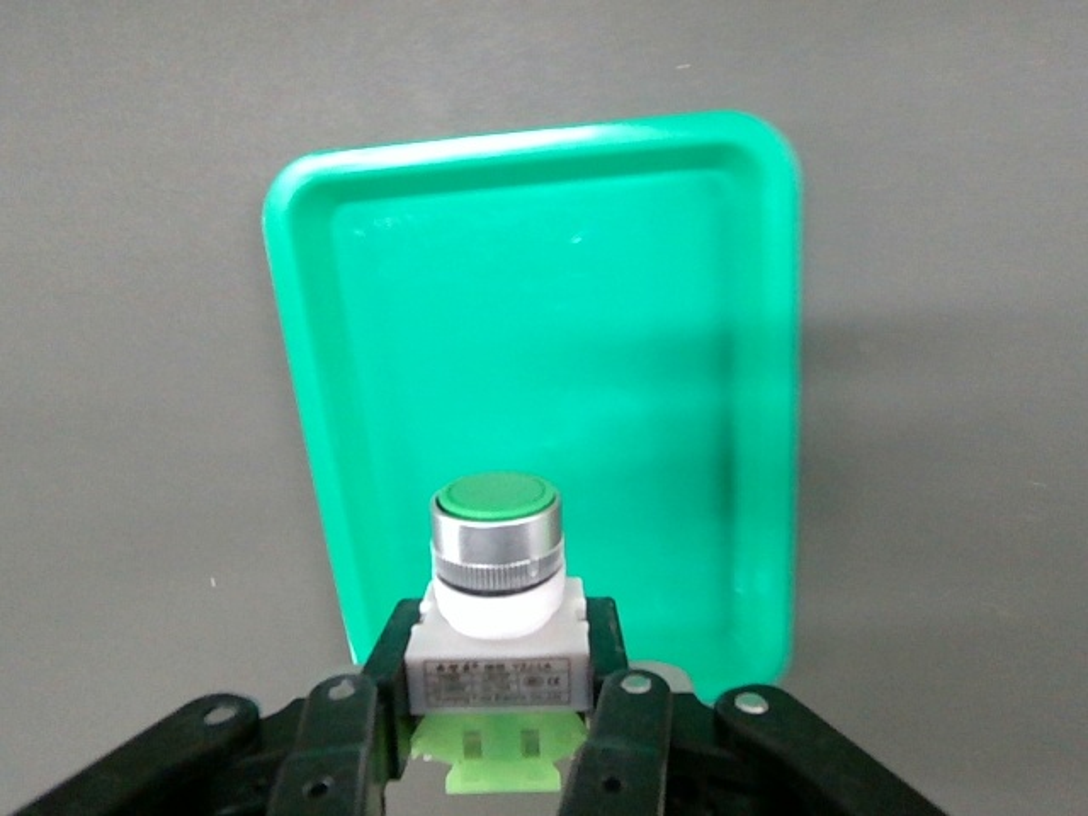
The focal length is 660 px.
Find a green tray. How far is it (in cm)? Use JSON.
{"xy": [561, 305], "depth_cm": 35.8}
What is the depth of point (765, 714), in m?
0.10
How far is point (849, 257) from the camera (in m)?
0.34
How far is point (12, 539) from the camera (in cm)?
42.6
